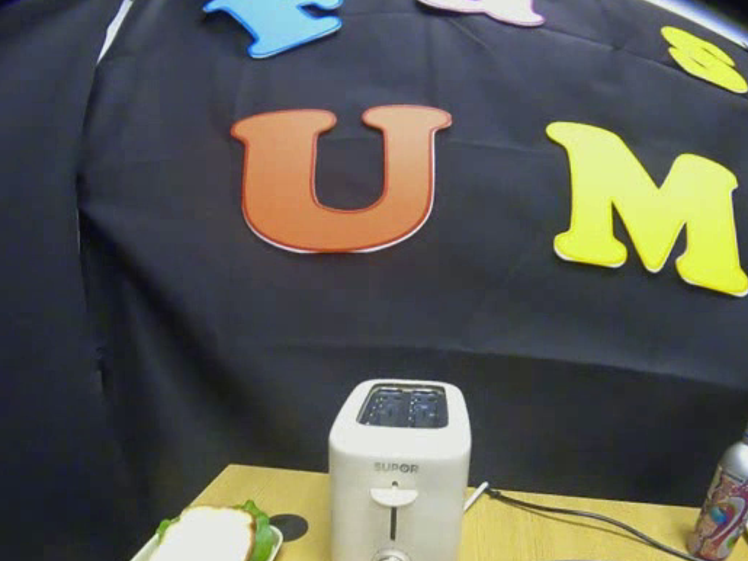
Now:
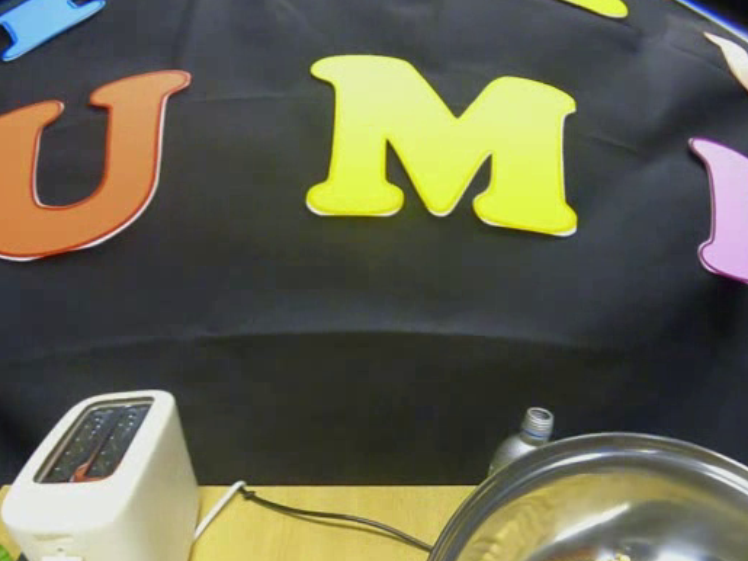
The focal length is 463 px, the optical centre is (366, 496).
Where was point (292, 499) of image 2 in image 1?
[535, 500]
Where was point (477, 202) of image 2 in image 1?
[679, 263]
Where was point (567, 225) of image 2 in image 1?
[742, 288]
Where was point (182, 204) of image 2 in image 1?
[442, 227]
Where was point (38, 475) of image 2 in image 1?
[360, 421]
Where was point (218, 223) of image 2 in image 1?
[480, 252]
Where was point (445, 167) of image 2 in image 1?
[654, 230]
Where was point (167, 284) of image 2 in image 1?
[431, 298]
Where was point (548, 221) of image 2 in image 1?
[730, 284]
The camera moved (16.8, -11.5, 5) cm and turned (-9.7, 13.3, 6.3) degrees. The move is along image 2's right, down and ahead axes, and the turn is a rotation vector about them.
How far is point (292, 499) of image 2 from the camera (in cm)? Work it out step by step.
In image 1: (535, 500)
Lens distortion: too large to triangulate
Estimated depth ≈ 55.2 cm
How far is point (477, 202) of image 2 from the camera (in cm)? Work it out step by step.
In image 1: (679, 263)
Lens distortion: too large to triangulate
Estimated depth ≈ 47.0 cm
